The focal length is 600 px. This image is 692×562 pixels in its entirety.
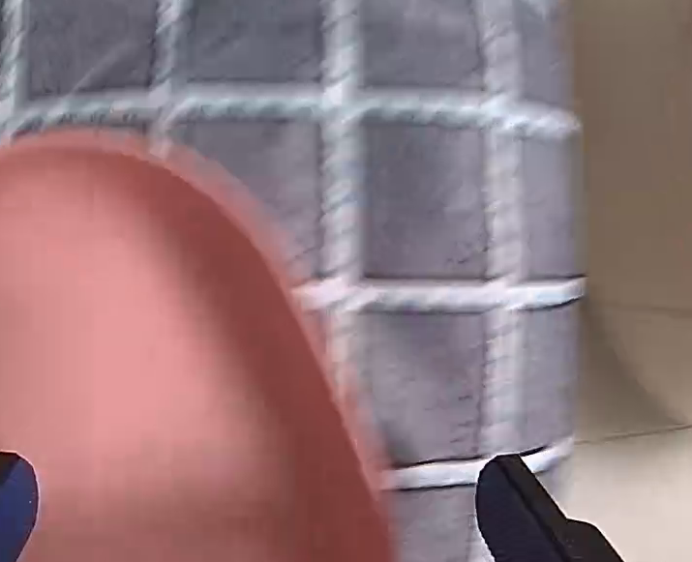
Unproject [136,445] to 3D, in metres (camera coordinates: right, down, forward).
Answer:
(-0.065, 0.053, 0.175)

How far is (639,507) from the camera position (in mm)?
391

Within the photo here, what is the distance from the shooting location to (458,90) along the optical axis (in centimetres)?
18.5

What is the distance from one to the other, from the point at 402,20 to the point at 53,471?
7.30 inches

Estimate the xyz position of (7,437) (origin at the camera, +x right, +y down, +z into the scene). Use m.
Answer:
(-0.108, 0.052, 0.166)

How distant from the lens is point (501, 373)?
0.653 ft

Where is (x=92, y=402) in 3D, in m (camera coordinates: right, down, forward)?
(-0.078, 0.039, 0.171)

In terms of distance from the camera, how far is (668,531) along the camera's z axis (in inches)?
15.73

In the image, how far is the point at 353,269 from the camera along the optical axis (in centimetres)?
18.6

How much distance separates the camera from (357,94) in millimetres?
180

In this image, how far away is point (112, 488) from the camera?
0.17m

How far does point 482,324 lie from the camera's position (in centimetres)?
19.6

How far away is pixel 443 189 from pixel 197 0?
0.10 meters

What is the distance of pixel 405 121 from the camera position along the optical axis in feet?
0.60
